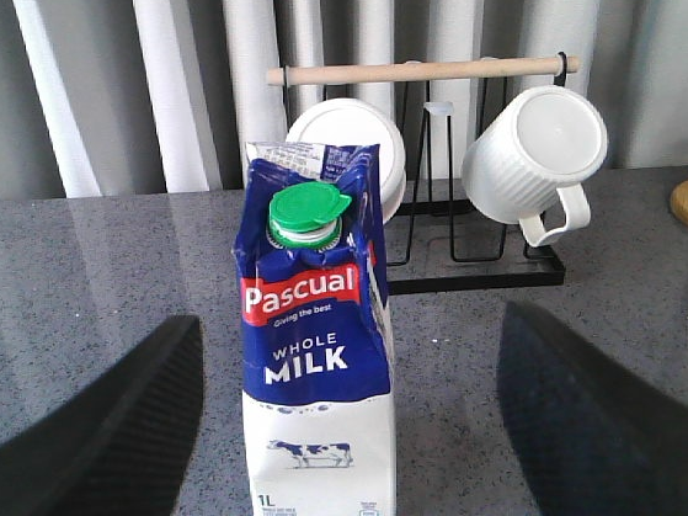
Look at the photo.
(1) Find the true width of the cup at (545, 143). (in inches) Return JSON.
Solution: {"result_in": 4.4}
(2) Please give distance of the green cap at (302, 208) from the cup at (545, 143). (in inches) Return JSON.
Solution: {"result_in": 9.3}
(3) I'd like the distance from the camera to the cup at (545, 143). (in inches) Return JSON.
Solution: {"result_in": 16.6}
